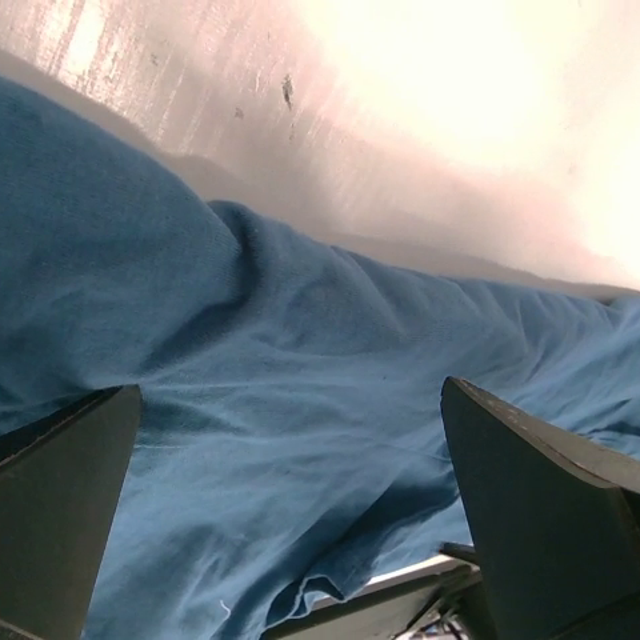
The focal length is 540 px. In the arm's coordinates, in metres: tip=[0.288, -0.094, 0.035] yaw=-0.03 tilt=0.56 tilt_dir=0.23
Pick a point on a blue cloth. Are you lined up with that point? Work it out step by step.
Blue cloth: at (44, 270)
Going straight down, the gripper lands at: (269, 382)
Offset right in the picture ≈ -0.045 m
Offset up in the picture ≈ 0.056 m
Picture right, in the arm's axes = (cos(yaw), sin(yaw)) = (cos(-0.03), sin(-0.03)) = (1.000, -0.030)
Picture up, in the arm's axes = (-sin(yaw), cos(yaw)) = (0.030, 1.000)
Move = offset right × picture right + offset up × picture up = -0.045 × (1.000, -0.030) + 0.056 × (0.030, 1.000) = (-0.043, 0.057) m
Goal = tip + move = (0.288, -0.094) + (-0.043, 0.057) = (0.245, -0.037) m
Length of the move = √((-0.043)² + 0.057²) = 0.071 m
Lined up (within 0.02 m)? 0.071 ≥ 0.02, so no
